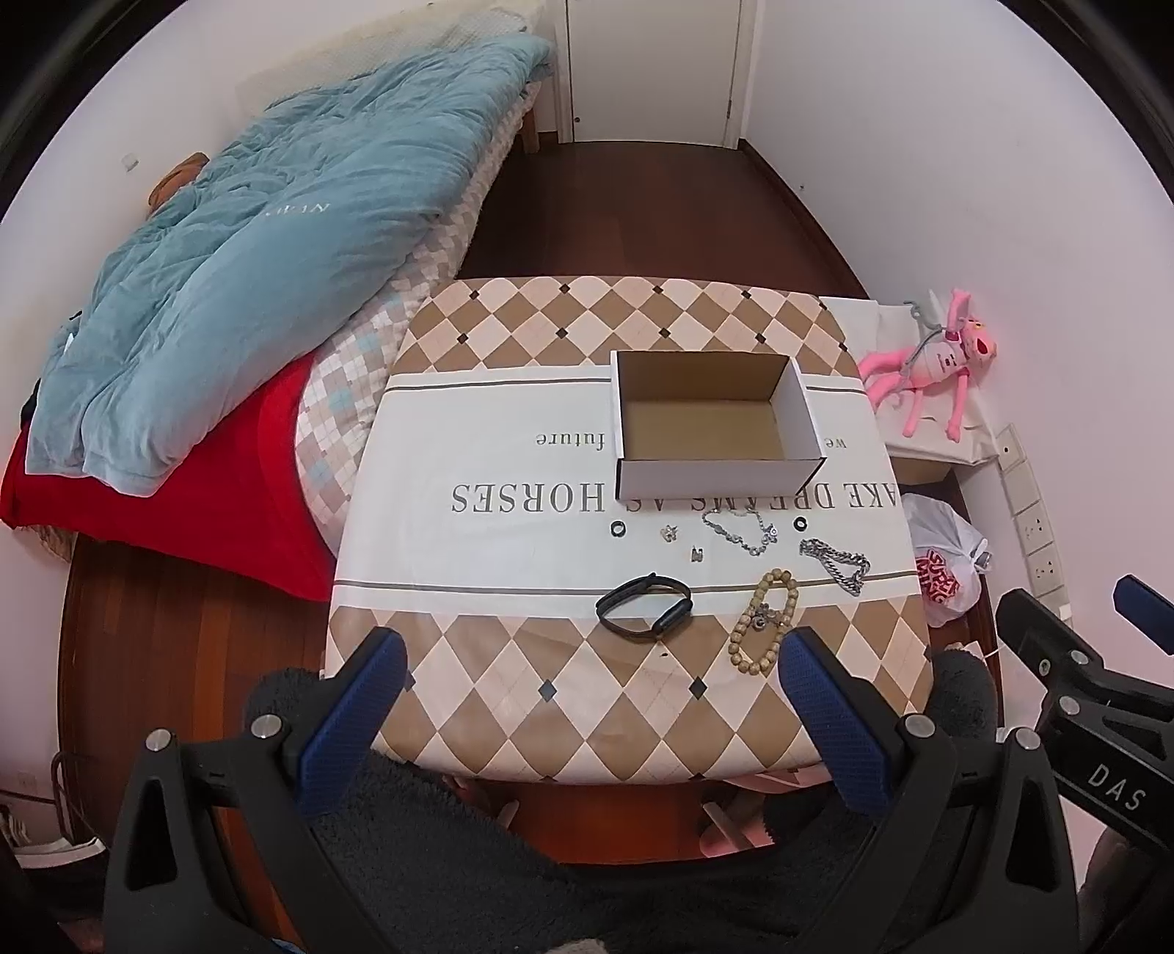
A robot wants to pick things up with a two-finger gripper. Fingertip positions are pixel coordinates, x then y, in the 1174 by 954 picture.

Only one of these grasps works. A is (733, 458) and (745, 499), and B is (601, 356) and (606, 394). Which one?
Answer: A

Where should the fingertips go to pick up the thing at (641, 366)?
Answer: [[730, 454], [741, 504]]

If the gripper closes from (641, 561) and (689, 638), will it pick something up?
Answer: Yes

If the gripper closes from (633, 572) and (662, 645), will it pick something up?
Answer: Yes

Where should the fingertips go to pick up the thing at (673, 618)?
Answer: [[626, 573], [663, 647]]

